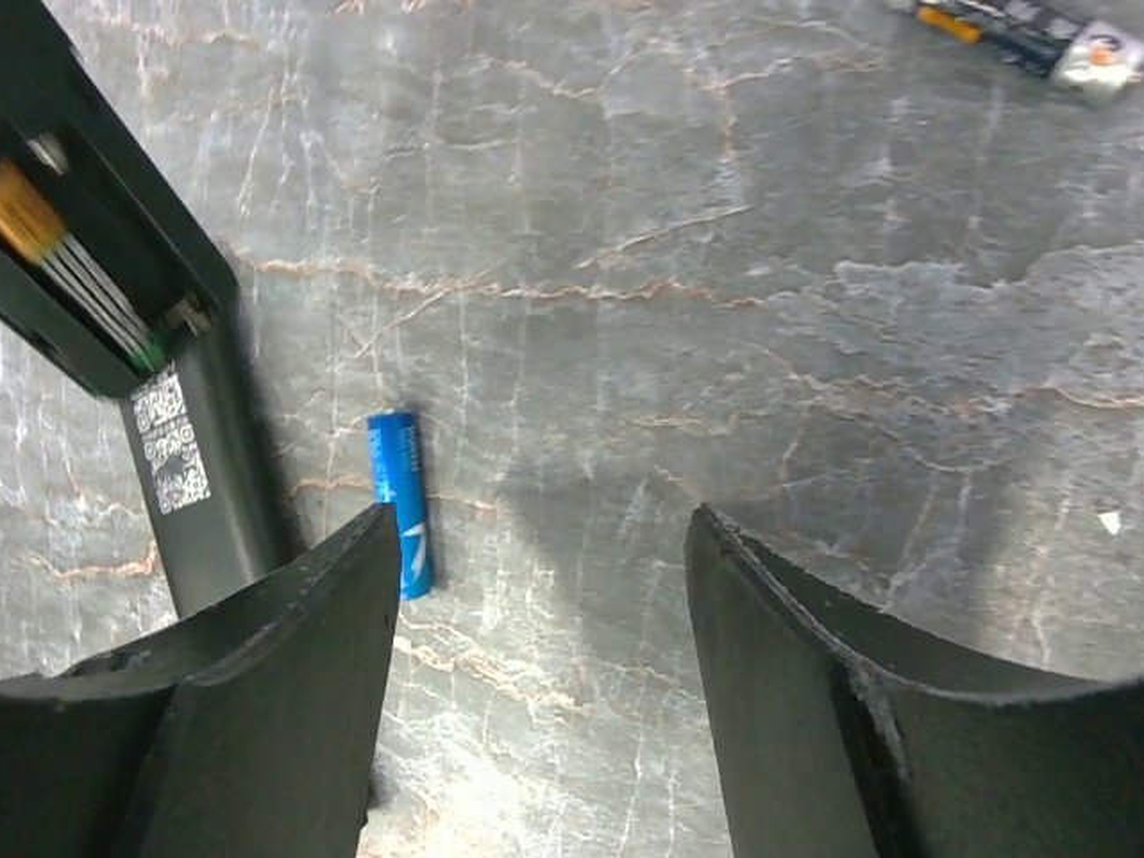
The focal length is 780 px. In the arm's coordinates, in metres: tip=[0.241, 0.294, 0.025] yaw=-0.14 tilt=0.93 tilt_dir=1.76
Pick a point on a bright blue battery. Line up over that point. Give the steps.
Bright blue battery: pixel (394, 428)
Going straight down, the gripper lands at: (575, 508)
Gap right in the picture ≈ -0.043 m
Gap up in the picture ≈ 0.016 m
Picture right, in the arm's axes = (cos(yaw), sin(yaw)) = (cos(-0.14), sin(-0.14)) = (0.990, -0.140)
Picture up, in the arm's axes = (-sin(yaw), cos(yaw)) = (0.140, 0.990)
Move = gap right × picture right + gap up × picture up = -0.043 × (0.990, -0.140) + 0.016 × (0.140, 0.990) = (-0.040, 0.022) m
Target = tip + move = (0.241, 0.294) + (-0.040, 0.022) = (0.201, 0.316) m
Length of the move = √((-0.040)² + 0.022²) = 0.046 m
Lined up already (within 0.02 m)? 0.046 ≥ 0.02, so no
